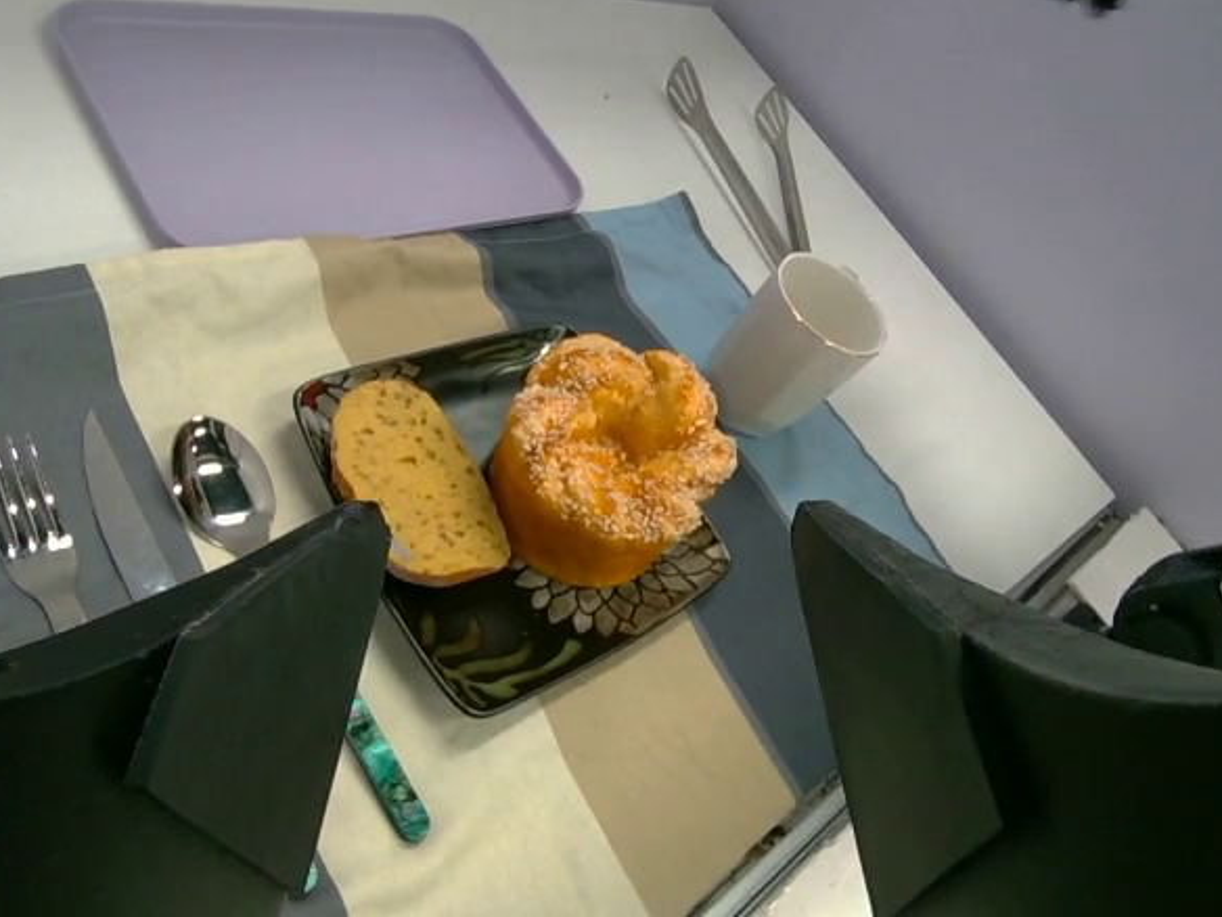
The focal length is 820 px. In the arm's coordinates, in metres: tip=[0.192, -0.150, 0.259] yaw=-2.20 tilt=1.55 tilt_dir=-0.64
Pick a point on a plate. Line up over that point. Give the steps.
Plate: at (501, 635)
Going straight down, the gripper lands at: (334, 809)
Error right in the image ≈ 0.061 m
Error up in the image ≈ 0.084 m
Image right, in the arm's axes = (cos(yaw), sin(yaw)) = (cos(-2.20), sin(-2.20)) = (-0.589, -0.808)
Image up, in the arm's axes = (-sin(yaw), cos(yaw)) = (0.808, -0.589)
Move = error right · image right + error up · image up = 0.061 · (-0.589, -0.808) + 0.084 · (0.808, -0.589) = (0.032, -0.099) m
New position = tip + move = (0.192, -0.150) + (0.032, -0.099) = (0.224, -0.249) m
Distance to move = √(0.032² + (-0.099)²) = 0.104 m
Lined up before the move (within 0.02 m)? 0.104 ≥ 0.02, so no
